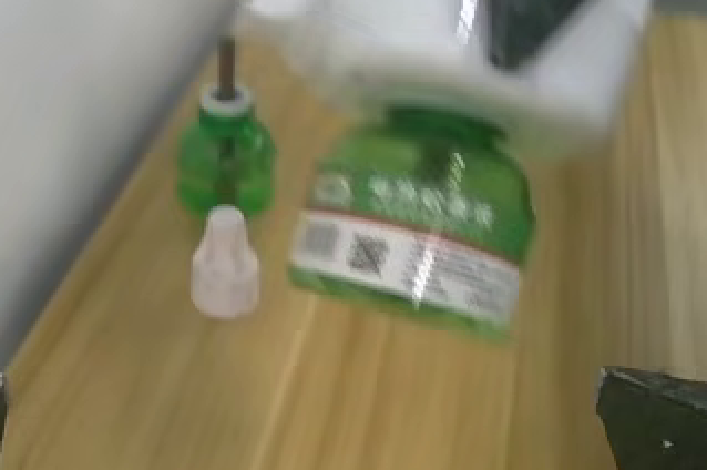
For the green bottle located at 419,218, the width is four centimetres.
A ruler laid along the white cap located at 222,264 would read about four centimetres.
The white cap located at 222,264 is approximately two centimetres in width.
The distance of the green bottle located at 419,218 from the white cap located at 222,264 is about sixteen centimetres.
